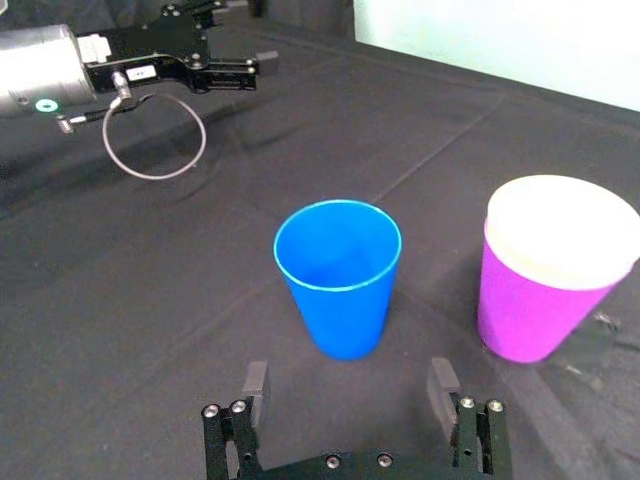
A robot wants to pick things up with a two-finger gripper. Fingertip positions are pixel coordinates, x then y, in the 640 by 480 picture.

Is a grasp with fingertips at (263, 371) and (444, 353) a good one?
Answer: No

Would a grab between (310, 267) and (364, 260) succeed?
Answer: No

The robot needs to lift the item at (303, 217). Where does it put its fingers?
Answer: [[265, 286], [417, 270]]

